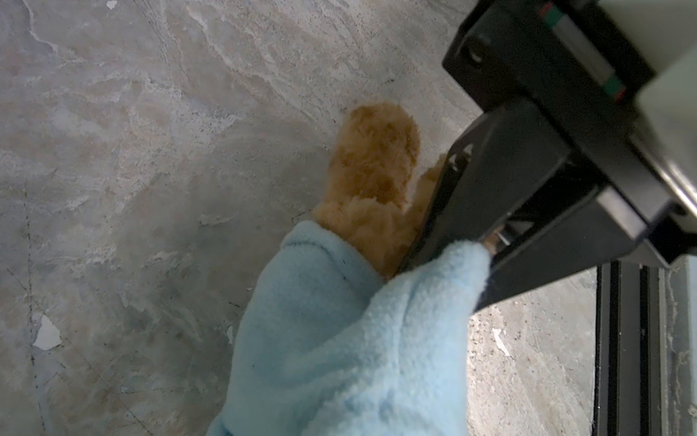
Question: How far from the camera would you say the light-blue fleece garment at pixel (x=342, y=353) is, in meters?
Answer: The camera is 0.091 m from the light-blue fleece garment at pixel (x=342, y=353).

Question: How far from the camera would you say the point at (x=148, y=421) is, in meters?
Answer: The camera is 0.228 m from the point at (x=148, y=421).

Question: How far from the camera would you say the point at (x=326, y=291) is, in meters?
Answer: The camera is 0.126 m from the point at (x=326, y=291).

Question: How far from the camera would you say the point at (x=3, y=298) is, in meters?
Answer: The camera is 0.243 m from the point at (x=3, y=298).

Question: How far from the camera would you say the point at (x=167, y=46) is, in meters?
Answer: The camera is 0.310 m from the point at (x=167, y=46).

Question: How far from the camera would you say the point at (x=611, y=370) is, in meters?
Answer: The camera is 0.266 m from the point at (x=611, y=370).

